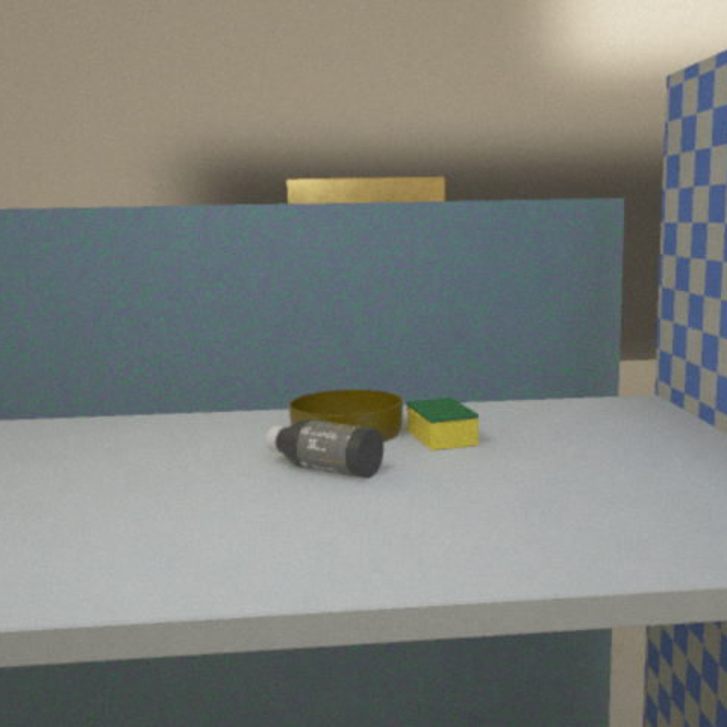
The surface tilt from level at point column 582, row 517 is 0°.
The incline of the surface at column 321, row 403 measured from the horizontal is 86°.
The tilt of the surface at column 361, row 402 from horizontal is 85°.
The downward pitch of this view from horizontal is 10°.
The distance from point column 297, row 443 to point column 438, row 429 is 17.6 cm.
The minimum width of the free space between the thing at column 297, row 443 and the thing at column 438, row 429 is 8.8 cm.
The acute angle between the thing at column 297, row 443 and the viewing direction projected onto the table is 56°.
